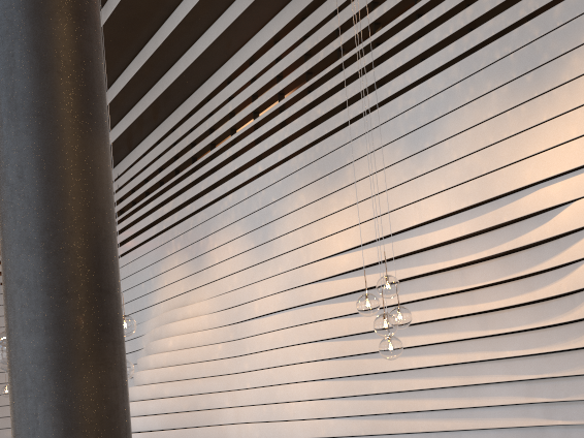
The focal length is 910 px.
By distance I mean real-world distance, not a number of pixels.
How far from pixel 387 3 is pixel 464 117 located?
1505mm

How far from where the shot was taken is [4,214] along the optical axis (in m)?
2.98

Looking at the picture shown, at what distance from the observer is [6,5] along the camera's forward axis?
3.07m

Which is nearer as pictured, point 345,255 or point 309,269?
point 345,255

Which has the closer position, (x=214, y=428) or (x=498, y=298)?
(x=498, y=298)

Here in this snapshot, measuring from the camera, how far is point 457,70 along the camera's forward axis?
658cm

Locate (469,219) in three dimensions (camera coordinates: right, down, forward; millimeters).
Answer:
(1280, 5, 6508)

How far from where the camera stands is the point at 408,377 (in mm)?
7586

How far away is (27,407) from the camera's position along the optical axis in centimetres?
283

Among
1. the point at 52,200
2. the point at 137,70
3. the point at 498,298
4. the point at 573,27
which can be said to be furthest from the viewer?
the point at 137,70

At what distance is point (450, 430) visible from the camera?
7.34 m

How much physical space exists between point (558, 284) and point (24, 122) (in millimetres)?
4015

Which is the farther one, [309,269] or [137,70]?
[137,70]

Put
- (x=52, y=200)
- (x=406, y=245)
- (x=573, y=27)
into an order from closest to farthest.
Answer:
(x=52, y=200) < (x=573, y=27) < (x=406, y=245)

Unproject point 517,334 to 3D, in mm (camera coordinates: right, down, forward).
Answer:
(1679, 854, 6657)

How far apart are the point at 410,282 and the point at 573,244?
74.3 inches

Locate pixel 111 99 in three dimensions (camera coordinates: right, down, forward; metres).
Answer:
(-2.25, -1.48, 11.73)

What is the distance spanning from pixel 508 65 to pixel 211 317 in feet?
17.4

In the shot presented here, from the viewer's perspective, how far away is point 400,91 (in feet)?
23.8

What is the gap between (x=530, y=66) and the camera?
5918 mm

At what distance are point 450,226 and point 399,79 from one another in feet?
4.26

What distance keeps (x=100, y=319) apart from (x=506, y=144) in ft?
12.7

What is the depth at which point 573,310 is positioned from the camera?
19.3ft
